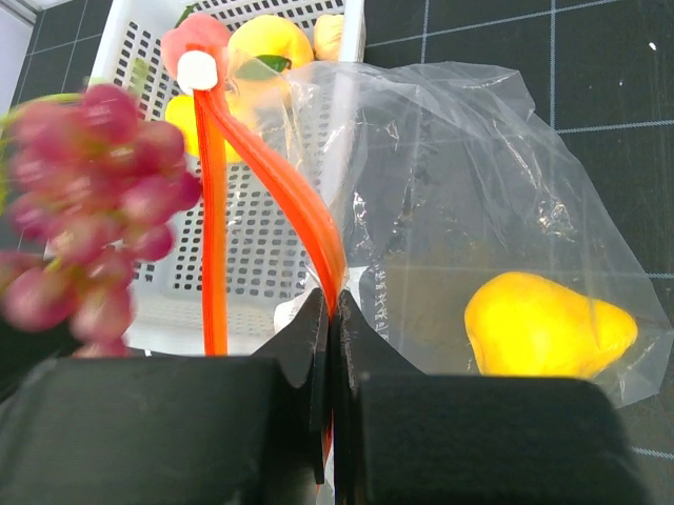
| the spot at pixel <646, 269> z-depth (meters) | 0.267 |
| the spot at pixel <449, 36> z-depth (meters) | 0.364 |
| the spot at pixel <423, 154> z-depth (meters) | 0.347 |
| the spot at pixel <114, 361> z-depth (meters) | 0.035 |
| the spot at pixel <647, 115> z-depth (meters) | 0.288 |
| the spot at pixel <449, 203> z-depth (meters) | 0.332 |
